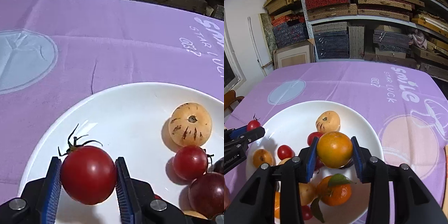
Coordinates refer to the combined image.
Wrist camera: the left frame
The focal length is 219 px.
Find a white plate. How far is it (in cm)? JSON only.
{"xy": [123, 111], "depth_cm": 21.0}
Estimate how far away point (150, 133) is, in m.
0.213
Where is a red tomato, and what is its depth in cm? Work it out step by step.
Position in the image: (88, 174)
Endpoints: (66, 191), (112, 159)
Size in pixels = √((112 − 66)² + (191 − 159)²) = 56 px
True size ≈ 2.8 cm
Depth = focal length × true size / size in pixels = 219 × 2.8 / 56 = 10.9 cm
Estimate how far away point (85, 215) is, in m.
0.157
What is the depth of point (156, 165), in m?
0.194
